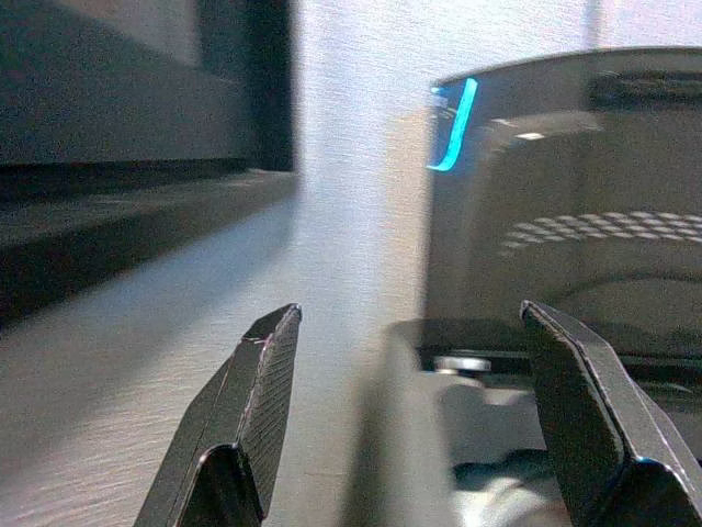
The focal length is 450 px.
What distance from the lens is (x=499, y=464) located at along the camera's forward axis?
42.3cm

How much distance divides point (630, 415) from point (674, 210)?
15.93 inches

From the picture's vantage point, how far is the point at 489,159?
15.13 inches

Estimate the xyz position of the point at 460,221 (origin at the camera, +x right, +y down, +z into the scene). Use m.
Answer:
(0.094, -0.035, 0.392)

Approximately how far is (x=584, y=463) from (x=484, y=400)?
0.337m

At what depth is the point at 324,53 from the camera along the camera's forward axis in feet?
1.677

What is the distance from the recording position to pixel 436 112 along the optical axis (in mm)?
403

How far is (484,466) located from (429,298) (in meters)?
0.171

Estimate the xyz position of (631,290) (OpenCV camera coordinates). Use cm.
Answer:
(25.8, 2.7, 41.1)

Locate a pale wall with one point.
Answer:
(339,221)

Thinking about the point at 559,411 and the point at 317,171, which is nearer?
the point at 559,411

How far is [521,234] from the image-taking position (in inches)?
15.50

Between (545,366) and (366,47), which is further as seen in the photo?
(366,47)

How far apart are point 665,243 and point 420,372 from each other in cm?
24.9

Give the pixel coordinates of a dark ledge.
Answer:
(122, 221)

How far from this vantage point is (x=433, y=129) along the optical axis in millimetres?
403

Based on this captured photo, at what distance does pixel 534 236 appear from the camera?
1.295 feet

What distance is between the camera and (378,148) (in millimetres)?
526

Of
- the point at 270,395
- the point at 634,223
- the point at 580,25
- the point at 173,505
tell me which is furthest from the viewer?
the point at 580,25
